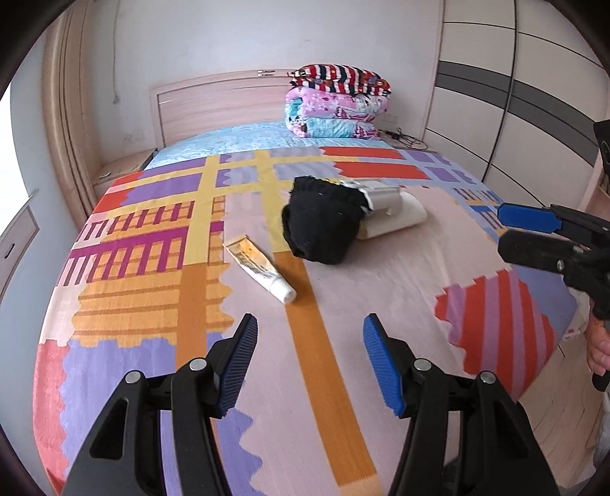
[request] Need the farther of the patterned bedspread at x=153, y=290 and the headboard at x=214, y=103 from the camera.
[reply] headboard
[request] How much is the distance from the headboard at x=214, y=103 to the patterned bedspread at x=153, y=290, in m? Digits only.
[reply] 1.773
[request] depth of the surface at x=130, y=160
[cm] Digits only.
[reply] 127.5
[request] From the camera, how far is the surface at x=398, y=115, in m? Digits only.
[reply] 1.767
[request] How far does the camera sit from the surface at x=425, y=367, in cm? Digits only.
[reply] 7.2
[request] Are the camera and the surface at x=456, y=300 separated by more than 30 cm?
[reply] No.
